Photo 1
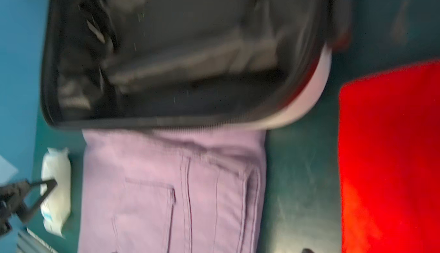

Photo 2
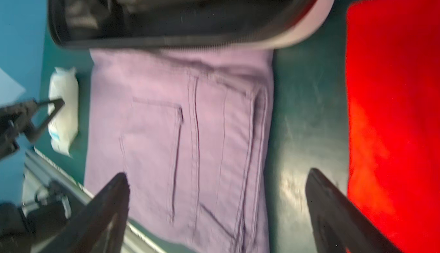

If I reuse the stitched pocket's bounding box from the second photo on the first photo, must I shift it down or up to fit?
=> down
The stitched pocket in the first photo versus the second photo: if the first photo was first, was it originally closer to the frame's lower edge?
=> yes
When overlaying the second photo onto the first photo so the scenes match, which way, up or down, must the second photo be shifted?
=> down
